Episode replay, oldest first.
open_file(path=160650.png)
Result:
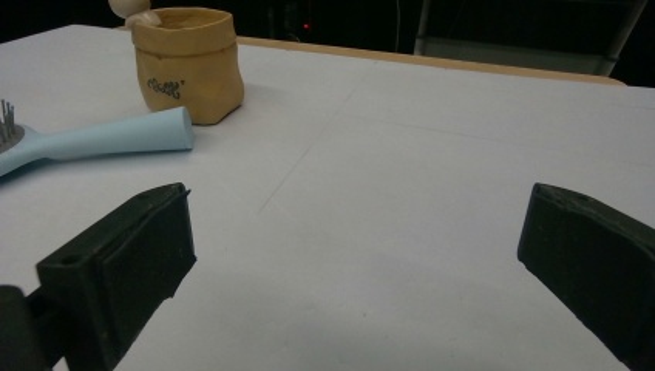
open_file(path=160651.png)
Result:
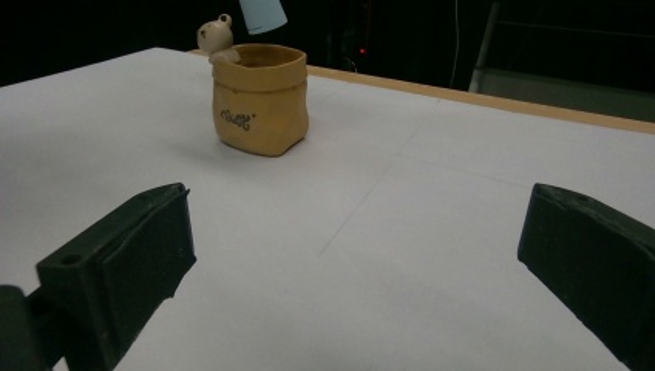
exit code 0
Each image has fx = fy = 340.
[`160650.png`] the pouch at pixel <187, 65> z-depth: 24.7 cm
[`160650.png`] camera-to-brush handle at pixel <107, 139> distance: 23.2 cm
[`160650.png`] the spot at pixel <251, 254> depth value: 17.2 cm
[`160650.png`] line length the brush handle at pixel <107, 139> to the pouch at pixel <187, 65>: 7.7 cm
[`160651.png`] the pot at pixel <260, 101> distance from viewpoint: 25.9 cm
